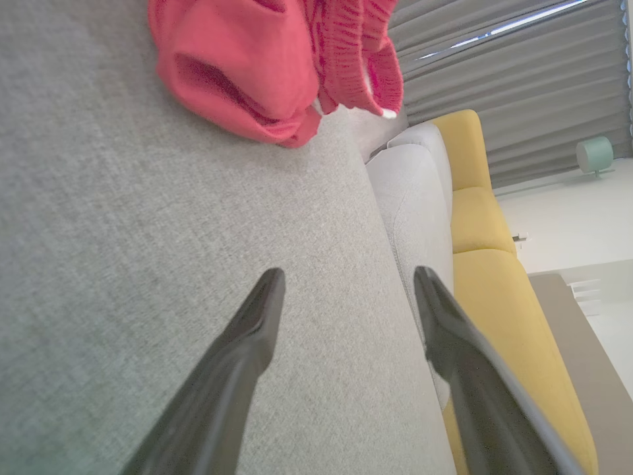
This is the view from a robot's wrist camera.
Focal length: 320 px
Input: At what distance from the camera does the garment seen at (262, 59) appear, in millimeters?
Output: ~123 mm
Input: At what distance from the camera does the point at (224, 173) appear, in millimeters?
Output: ~162 mm
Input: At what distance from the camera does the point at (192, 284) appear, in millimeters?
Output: ~136 mm
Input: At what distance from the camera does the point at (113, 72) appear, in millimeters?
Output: ~125 mm
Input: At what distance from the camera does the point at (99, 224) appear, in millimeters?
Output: ~112 mm
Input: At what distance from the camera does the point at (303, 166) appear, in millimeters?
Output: ~230 mm
